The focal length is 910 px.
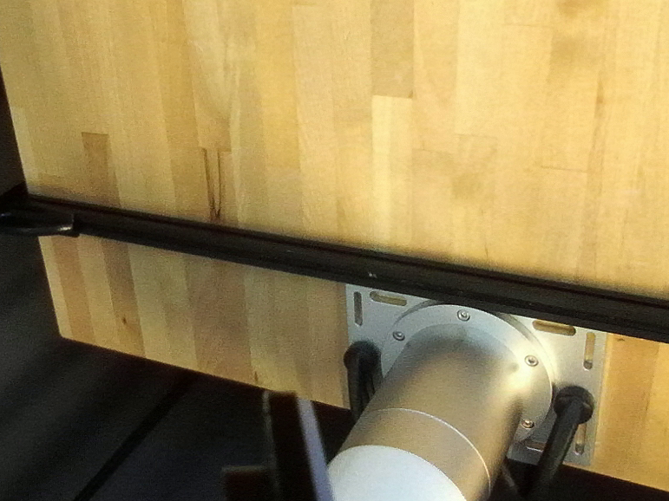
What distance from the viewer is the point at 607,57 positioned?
586 millimetres

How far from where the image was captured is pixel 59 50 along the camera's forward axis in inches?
30.58

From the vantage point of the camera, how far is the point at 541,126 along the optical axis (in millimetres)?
628

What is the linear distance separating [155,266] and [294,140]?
219 mm

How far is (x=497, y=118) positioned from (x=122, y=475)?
0.87 meters

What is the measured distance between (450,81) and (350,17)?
0.270ft

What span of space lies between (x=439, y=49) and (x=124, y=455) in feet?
2.93

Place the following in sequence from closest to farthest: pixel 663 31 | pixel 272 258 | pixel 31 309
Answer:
pixel 663 31 → pixel 272 258 → pixel 31 309

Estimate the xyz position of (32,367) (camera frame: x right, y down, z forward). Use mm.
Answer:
(-395, 154, 1151)

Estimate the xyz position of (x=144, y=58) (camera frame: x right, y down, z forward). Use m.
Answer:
(-0.157, -0.158, 0.741)

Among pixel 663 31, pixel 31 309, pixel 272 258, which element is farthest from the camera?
pixel 31 309

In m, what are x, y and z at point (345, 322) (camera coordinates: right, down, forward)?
(0.008, 0.062, 0.785)

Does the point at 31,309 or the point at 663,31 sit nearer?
the point at 663,31

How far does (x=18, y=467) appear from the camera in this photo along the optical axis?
1.15 metres

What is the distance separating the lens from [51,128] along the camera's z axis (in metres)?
0.83

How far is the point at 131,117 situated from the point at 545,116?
1.150ft

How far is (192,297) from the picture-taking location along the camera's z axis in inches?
33.68

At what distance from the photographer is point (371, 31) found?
64.1cm

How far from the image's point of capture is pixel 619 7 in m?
0.56

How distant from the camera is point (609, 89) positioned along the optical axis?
0.59 m

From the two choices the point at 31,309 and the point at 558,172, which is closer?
the point at 558,172

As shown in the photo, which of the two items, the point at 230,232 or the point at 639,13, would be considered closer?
the point at 639,13

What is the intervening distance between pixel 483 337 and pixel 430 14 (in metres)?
0.21
